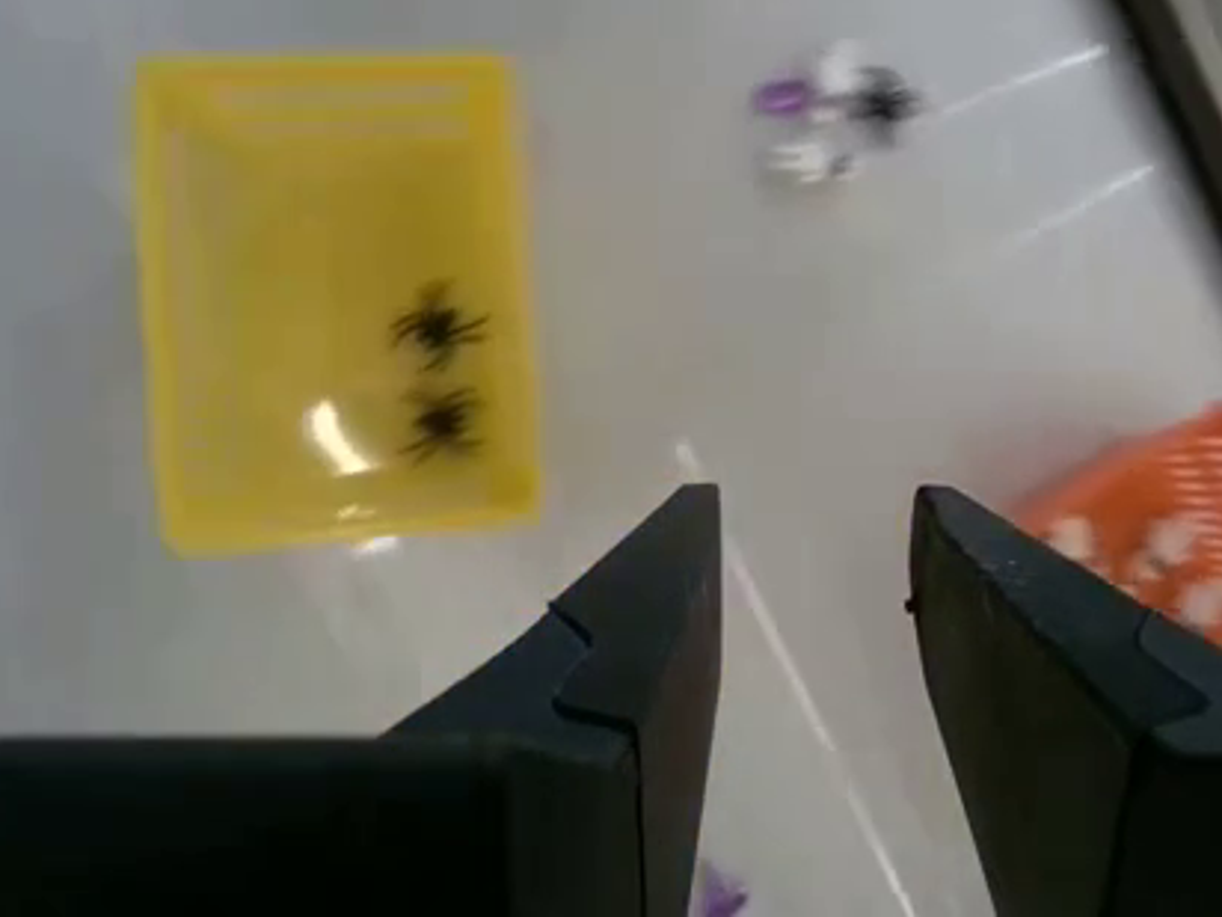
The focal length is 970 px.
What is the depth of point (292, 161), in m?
0.34
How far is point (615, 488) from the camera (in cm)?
37.1
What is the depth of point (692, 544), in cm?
8.9
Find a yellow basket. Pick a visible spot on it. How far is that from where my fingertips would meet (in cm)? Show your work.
Where the fingertips would meet: at (840, 545), depth ≈ 10.9 cm
Yellow basket: at (194, 491), depth ≈ 29.8 cm
Forward = object depth − fingertip depth = 29.8 − 10.9 = 18.9 cm
Right of the fingertips ≈ -18.2 cm
Down from the fingertips ≈ 1.6 cm
Straight-line distance = √(forward² + right² + down²) = √(18.9² + (-18.2)² + 1.6²) = 26.3 cm
